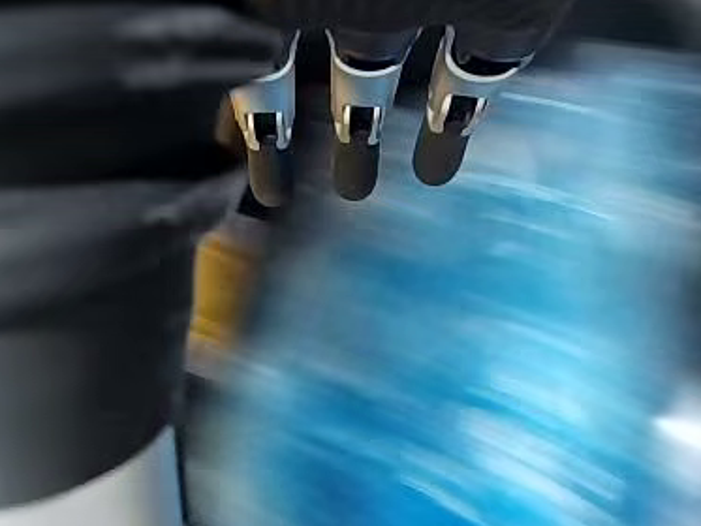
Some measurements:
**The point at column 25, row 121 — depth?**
4.2 centimeters

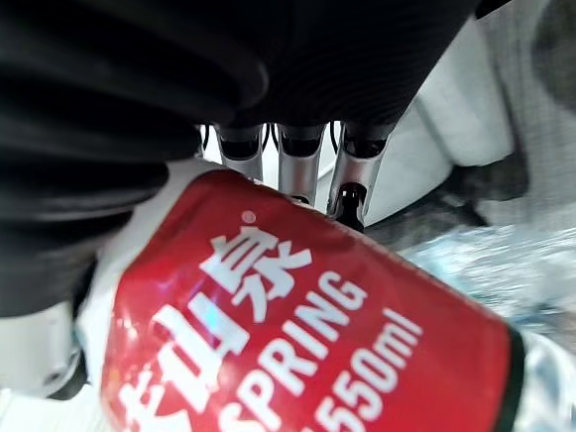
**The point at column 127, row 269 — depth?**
6.7 centimeters

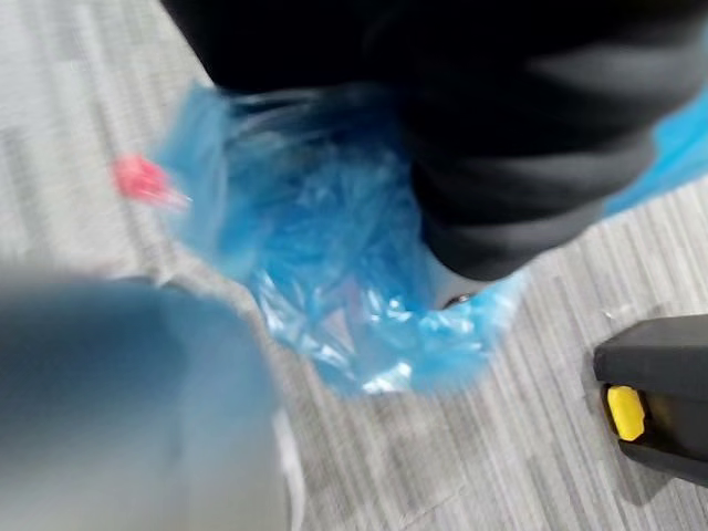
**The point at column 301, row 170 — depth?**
7.9 centimeters

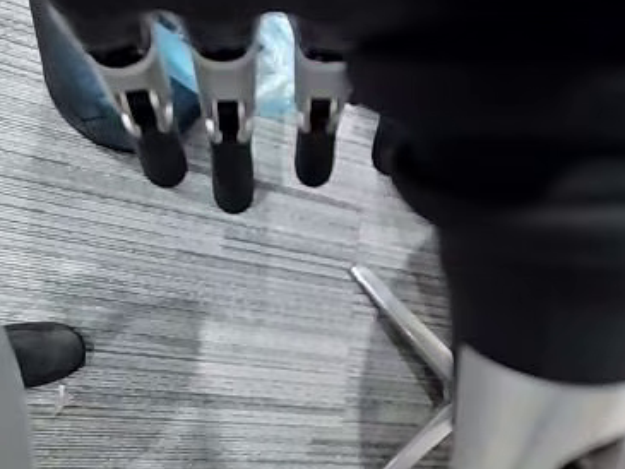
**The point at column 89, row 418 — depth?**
51.3 centimeters

